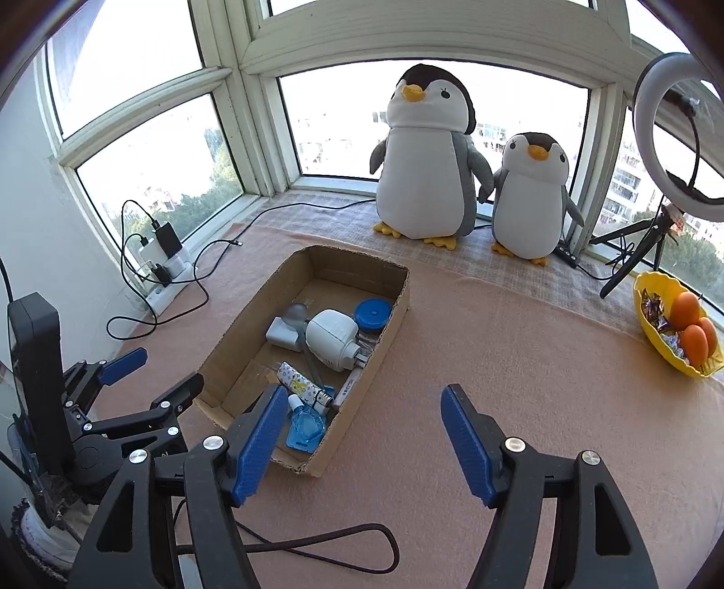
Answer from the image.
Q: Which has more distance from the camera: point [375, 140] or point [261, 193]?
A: Point [261, 193] sits farther back.
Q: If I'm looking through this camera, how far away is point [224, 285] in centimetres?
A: About 45.9 centimetres from the camera.
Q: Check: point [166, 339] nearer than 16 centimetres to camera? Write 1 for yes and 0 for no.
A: 0
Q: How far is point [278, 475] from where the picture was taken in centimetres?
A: The depth is 25.5 centimetres.
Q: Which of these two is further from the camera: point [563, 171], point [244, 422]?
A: Point [563, 171] is further.
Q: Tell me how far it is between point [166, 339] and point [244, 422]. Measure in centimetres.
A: That's roughly 43.1 centimetres.
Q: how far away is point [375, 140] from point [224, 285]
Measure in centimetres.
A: It comes to 42.6 centimetres.
